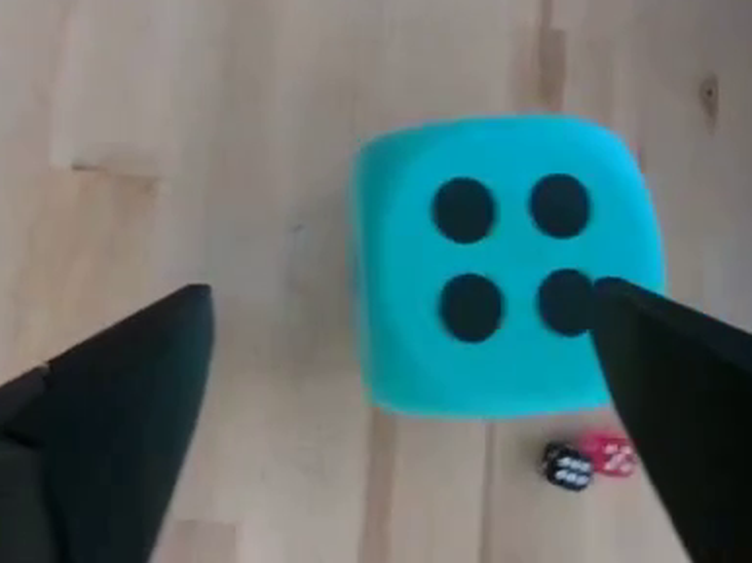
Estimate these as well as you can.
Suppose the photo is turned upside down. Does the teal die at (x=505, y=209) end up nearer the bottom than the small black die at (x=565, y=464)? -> Yes
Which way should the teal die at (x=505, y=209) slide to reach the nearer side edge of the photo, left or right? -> Right
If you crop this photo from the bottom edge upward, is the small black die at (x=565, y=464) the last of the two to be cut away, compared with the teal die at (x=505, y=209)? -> No
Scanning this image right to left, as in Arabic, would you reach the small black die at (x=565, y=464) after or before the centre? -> Before
